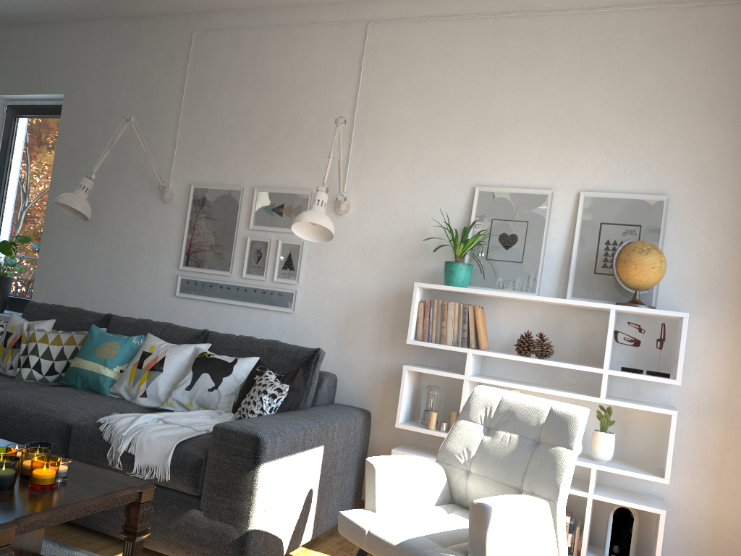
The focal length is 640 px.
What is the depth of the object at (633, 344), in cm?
280.7
